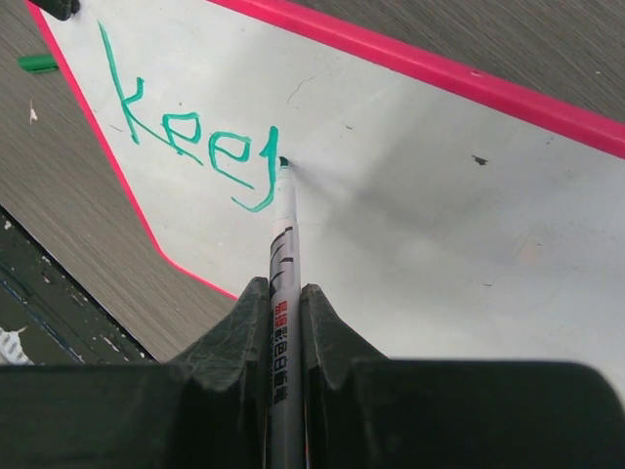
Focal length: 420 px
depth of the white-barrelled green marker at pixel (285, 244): 14.1 cm
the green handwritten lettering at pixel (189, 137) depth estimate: 19.6 cm
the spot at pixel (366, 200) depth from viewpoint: 17.4 cm
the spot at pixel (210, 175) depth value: 21.6 cm
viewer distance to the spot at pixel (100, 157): 39.5 cm
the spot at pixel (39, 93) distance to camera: 39.7 cm
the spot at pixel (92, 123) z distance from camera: 22.8 cm
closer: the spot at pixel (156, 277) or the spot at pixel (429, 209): the spot at pixel (429, 209)
